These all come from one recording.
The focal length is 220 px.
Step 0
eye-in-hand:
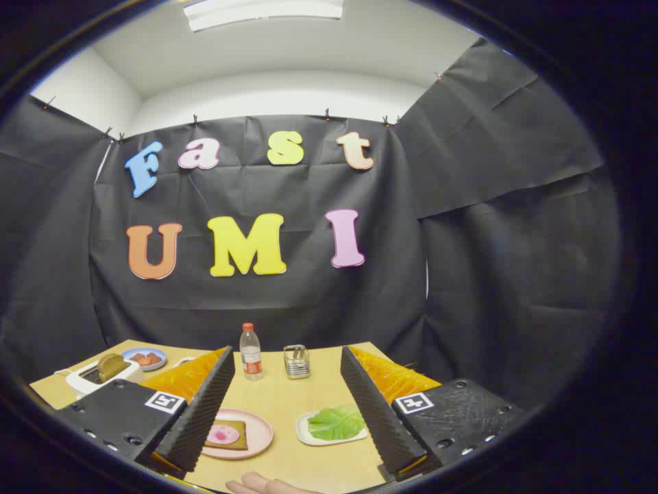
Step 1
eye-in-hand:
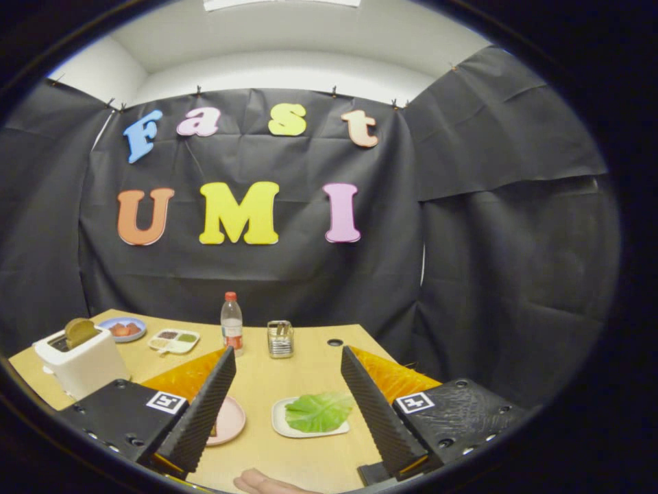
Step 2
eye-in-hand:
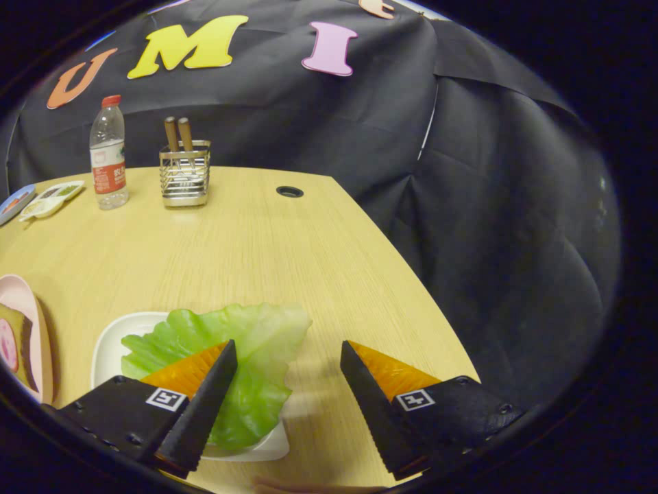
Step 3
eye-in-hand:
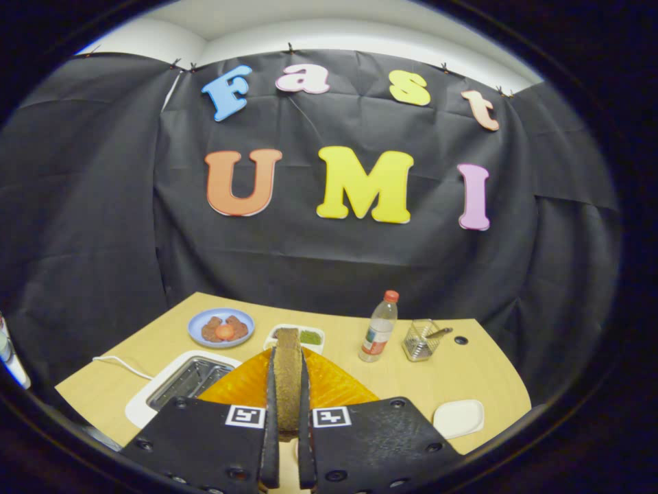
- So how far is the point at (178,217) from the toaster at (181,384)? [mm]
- About 800 millimeters
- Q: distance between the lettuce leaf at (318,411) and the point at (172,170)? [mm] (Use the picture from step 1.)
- About 1202 millimeters
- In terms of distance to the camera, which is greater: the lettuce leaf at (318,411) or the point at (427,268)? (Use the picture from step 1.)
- The point at (427,268)
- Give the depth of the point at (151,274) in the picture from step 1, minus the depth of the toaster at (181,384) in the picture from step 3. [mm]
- 557 millimeters
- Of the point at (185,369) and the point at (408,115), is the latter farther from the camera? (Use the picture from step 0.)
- Yes
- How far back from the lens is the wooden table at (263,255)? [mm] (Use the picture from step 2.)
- About 270 millimeters
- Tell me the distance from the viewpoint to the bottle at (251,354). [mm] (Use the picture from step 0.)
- About 544 millimeters
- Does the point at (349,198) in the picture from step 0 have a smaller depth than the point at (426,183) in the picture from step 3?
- No
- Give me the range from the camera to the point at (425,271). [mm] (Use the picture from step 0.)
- About 1059 millimeters
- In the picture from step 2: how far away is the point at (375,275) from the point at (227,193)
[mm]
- About 324 millimeters
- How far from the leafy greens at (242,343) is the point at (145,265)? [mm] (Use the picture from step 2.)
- About 157 millimeters
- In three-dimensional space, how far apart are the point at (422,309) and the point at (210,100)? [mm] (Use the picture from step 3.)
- About 1480 millimeters
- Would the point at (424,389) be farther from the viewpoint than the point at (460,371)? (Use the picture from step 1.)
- No
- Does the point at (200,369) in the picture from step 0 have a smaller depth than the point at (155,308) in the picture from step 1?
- Yes
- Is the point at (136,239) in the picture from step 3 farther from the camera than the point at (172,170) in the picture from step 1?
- No
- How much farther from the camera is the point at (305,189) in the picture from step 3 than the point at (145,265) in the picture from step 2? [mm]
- 623 millimeters
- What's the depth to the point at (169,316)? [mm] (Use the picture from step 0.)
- About 791 millimeters
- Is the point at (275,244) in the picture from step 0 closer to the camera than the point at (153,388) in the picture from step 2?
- No
